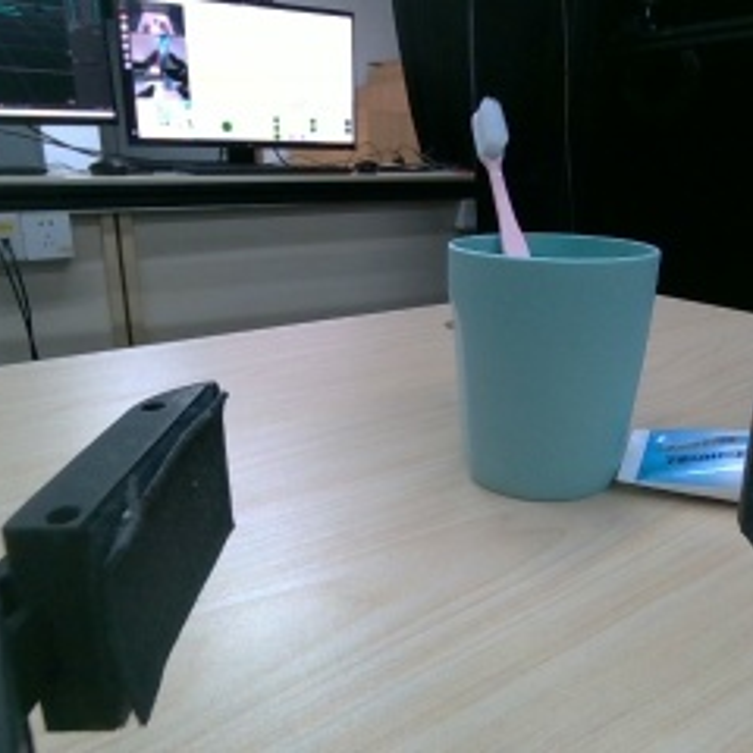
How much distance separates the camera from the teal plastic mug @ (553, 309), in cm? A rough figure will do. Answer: 25 centimeters
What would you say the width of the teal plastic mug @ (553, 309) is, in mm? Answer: 72 millimeters
